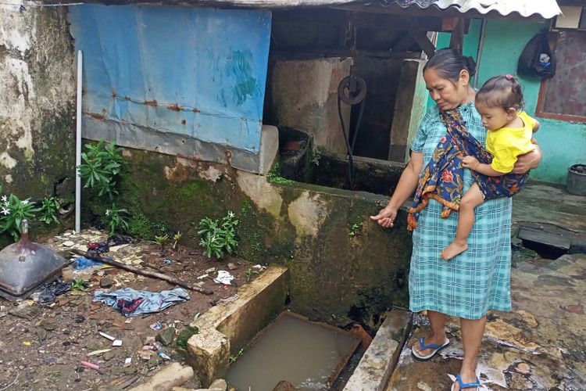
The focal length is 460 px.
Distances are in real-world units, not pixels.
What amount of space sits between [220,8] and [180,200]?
193cm

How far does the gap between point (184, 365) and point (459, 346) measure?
204cm

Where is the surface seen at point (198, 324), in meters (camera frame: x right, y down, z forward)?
(-0.74, 1.00, 3.60)

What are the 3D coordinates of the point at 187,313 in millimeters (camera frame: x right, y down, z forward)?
(-884, 989, 3893)

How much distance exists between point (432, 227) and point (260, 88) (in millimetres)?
1971

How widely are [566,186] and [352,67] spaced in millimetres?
5994

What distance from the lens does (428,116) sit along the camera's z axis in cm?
302

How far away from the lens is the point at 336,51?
5465 millimetres

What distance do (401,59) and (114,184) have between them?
4.61m

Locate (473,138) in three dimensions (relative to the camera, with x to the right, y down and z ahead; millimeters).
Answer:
(1071, -335, 2740)

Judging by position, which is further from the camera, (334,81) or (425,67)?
(334,81)

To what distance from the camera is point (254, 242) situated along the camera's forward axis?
4543mm

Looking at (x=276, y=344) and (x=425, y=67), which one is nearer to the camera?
(x=425, y=67)

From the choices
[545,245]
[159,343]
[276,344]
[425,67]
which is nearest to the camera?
[425,67]

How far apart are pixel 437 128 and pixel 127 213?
11.7ft

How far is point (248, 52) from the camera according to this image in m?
4.02

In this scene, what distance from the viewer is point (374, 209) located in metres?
3.93

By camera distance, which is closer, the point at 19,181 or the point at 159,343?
the point at 159,343

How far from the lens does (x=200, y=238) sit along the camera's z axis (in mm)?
4828

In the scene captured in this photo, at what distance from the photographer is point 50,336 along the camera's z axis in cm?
356

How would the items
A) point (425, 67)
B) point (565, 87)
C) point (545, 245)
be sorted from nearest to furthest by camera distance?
1. point (425, 67)
2. point (545, 245)
3. point (565, 87)

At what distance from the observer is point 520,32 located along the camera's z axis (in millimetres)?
8195

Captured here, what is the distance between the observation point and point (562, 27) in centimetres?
781
